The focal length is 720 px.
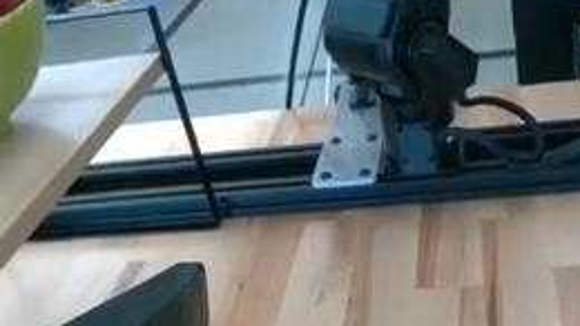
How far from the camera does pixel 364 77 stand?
1.686 ft

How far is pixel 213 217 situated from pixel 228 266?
0.058 m

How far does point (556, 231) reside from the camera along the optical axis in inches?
18.67

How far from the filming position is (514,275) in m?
0.447

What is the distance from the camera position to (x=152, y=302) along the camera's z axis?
0.093 m

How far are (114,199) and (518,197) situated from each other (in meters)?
0.323

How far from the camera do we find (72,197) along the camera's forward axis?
2.078ft

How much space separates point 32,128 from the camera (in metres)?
0.435

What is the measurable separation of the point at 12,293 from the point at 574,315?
399mm

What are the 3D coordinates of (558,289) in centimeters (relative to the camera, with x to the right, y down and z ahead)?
(16.5, 7.7, 42.6)

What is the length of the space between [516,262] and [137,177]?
33.1 centimetres

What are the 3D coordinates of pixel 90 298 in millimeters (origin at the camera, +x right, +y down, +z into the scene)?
(-140, 96, 528)

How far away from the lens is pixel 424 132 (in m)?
0.526

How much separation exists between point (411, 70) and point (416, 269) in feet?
0.443

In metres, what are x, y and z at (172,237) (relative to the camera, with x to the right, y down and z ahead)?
(-0.089, 0.058, 0.570)

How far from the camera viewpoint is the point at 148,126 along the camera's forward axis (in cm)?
71.4

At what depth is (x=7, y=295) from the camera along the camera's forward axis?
554mm

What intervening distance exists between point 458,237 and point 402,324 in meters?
0.088
